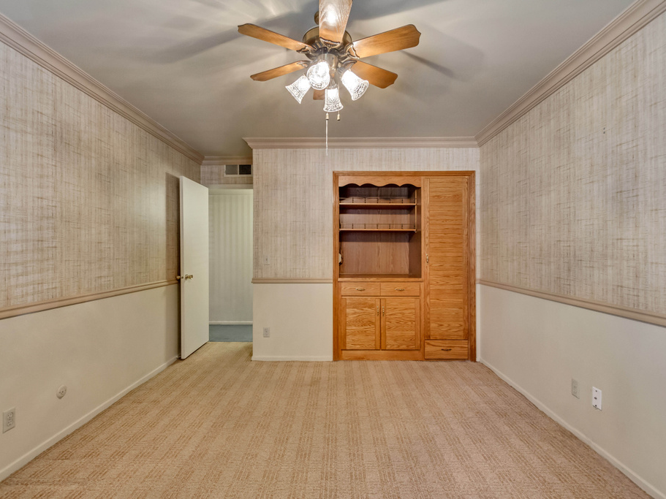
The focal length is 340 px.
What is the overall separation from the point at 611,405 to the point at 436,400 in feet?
3.90

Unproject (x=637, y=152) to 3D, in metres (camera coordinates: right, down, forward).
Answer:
(1.62, -0.52, 1.81)

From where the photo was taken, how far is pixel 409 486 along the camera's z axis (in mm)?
1791

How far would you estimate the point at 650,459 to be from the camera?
1703 mm

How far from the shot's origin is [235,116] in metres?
3.17

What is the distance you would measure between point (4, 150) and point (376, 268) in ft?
11.2

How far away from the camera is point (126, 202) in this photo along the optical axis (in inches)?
119

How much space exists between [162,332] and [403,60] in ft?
11.1

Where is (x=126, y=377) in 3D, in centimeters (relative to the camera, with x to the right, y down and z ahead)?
(-179, 111, 297)

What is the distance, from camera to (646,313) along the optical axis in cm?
175

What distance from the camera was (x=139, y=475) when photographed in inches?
74.4

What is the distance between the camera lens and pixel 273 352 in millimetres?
3837

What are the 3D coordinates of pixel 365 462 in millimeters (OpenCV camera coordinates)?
(190, 1254, 2003)

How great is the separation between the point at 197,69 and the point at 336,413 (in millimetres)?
2676

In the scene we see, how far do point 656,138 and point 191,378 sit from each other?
3844mm

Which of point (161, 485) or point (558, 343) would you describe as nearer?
point (161, 485)

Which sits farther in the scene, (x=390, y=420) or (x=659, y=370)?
(x=390, y=420)

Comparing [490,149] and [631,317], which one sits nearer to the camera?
[631,317]

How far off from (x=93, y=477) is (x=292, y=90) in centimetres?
243

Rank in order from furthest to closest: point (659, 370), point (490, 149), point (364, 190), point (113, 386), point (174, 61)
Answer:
point (364, 190) > point (490, 149) > point (113, 386) > point (174, 61) > point (659, 370)

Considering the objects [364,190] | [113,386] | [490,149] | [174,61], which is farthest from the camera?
[364,190]

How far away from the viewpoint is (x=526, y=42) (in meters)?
2.04

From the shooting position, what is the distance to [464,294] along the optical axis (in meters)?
3.83
